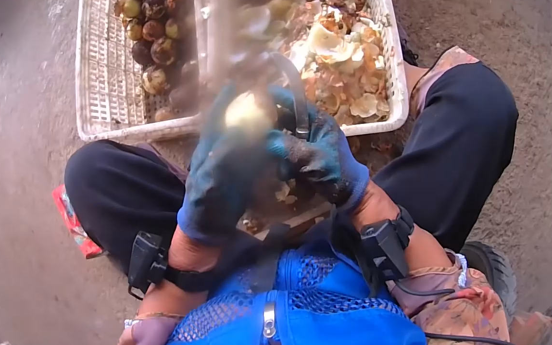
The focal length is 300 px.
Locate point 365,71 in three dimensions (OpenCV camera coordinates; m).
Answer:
(0.172, -0.185, 0.520)

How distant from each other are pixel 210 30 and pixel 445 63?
0.422 meters

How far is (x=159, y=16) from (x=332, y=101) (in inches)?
22.05

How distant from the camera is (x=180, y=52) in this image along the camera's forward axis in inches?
30.39

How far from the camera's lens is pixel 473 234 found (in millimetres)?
692

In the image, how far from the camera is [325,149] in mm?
302

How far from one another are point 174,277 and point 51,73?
3.499 ft

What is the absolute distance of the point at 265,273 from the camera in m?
0.339

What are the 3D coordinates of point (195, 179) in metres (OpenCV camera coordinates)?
(-0.082, 0.008, 0.296)

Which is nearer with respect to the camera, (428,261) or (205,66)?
(428,261)

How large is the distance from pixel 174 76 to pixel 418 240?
0.753 m

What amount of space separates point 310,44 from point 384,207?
331 mm

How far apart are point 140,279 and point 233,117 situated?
224 millimetres

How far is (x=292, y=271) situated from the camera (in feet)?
1.141

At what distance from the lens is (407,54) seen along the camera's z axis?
58.9cm

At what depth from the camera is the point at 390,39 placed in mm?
430

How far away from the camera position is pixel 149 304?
1.091ft

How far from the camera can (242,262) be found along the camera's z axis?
464 millimetres

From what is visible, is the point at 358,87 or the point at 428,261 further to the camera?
the point at 358,87

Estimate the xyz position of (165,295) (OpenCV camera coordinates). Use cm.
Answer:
(-13.0, 15.7, 32.5)
